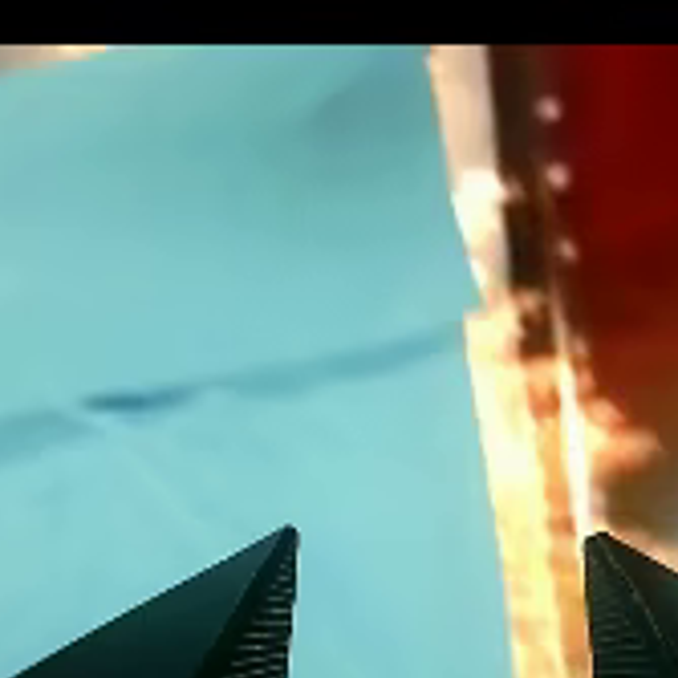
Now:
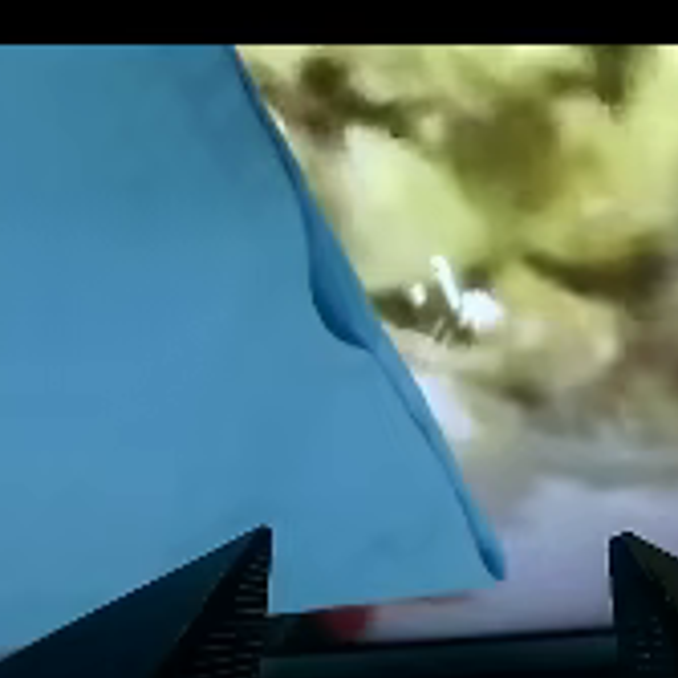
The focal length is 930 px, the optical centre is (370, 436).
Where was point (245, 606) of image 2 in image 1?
on the gripper
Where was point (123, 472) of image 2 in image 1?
out of view
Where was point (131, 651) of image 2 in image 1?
on the gripper
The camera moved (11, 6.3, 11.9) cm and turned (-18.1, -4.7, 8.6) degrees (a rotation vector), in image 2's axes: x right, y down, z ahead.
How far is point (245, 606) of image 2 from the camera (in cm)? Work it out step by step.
Match in image 1: it moves with the camera, so can't triangulate
Estimated depth ≈ 15.0 cm
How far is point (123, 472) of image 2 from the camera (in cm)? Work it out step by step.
Match in image 1: out of view, so can't triangulate
Estimated depth ≈ 29.9 cm
